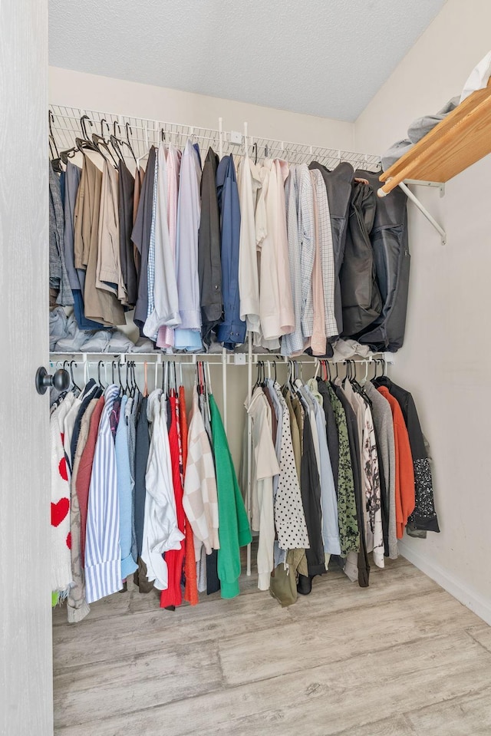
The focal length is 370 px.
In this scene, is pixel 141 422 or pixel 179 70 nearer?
pixel 141 422

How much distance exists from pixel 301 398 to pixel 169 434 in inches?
25.3

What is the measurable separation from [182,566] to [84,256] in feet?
4.48

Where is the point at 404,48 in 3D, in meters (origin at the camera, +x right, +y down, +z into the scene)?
(0.83, -1.67, 1.92)

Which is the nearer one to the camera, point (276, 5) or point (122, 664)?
point (122, 664)

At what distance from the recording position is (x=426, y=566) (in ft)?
5.99

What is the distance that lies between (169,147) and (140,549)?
68.1 inches

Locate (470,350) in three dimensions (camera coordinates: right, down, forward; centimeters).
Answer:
(98, -8, 160)

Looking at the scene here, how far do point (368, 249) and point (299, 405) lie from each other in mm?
837

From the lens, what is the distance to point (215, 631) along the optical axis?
1.46m

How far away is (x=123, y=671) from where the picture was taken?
4.18ft

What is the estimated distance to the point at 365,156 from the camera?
2.14 m

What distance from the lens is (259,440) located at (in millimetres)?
1617

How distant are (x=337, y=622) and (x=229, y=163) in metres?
1.97

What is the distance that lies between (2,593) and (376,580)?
174 cm

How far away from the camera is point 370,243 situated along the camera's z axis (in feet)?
6.21

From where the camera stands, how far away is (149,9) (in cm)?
169

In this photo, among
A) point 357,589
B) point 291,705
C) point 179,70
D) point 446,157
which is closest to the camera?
point 291,705

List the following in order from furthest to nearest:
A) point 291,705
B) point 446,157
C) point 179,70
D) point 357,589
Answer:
point 179,70 > point 357,589 > point 446,157 > point 291,705

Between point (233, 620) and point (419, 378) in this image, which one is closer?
point (233, 620)

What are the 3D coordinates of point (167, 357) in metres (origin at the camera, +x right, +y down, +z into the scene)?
(-0.45, -0.06, 2.11)

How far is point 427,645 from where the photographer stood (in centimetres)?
137

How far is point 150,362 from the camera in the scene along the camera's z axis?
6.22 feet
